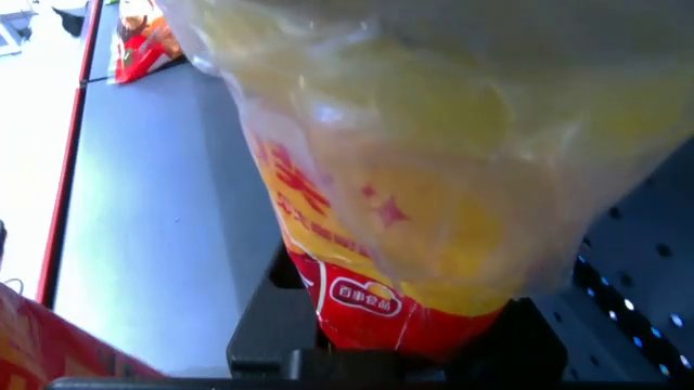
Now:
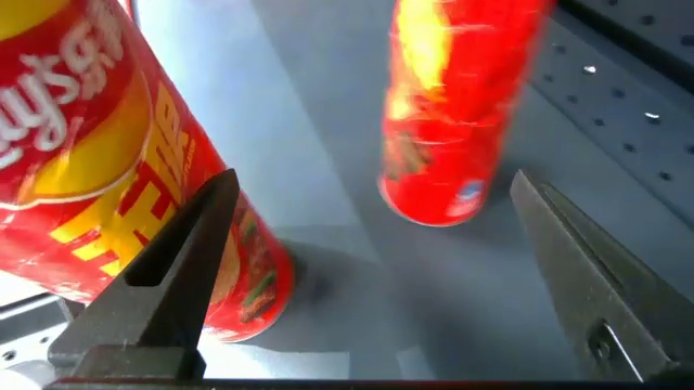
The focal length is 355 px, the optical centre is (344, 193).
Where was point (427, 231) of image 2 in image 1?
out of view
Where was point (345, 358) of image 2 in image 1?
out of view
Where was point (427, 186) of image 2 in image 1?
out of view
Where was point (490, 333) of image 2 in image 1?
out of view
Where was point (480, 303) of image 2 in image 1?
out of view
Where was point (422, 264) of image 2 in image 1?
out of view
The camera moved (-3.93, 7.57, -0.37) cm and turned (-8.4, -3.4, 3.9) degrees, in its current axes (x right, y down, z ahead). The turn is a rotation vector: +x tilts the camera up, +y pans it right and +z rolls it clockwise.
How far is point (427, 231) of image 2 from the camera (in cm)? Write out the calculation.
Same point in image 1: out of view, so can't triangulate
Depth by eye ≈ 22.0 cm
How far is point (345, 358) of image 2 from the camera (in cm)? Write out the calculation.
Same point in image 1: out of view, so can't triangulate
Depth by eye ≈ 19.4 cm
